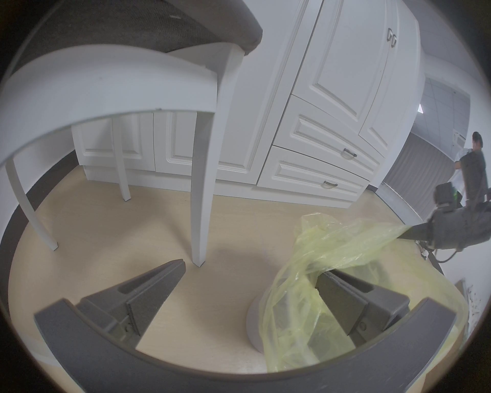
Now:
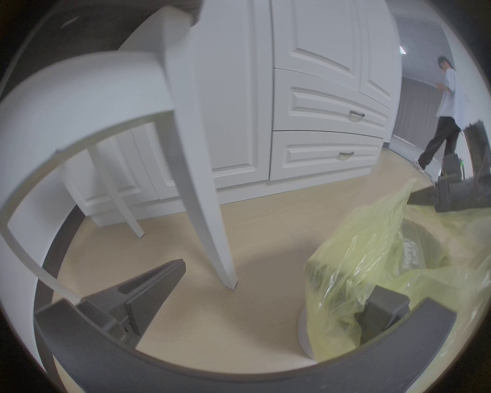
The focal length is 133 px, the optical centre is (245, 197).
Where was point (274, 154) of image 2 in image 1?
[267, 164]
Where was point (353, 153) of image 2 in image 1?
[336, 185]
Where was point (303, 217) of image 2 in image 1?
[276, 226]
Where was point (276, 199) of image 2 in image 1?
[258, 204]
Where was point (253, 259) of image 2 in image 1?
[223, 247]
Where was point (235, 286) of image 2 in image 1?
[201, 264]
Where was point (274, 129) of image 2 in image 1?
[273, 144]
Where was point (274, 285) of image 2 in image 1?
[236, 273]
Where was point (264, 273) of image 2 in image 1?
[230, 261]
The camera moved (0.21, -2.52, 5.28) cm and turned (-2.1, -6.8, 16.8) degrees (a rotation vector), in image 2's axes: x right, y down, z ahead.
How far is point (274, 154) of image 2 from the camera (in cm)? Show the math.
In image 1: (267, 164)
Lens distortion: small
Without the rotation = (267, 164) rotated by (2.1, 6.8, -16.8) degrees = (272, 151)
Shift in y = 151 - 154 = -3 px, too small to triangulate
Depth by eye ~ 43.1 cm
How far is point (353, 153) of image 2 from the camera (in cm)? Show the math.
In image 1: (336, 185)
Lens distortion: too large to triangulate
Depth by eye ~ 51.5 cm
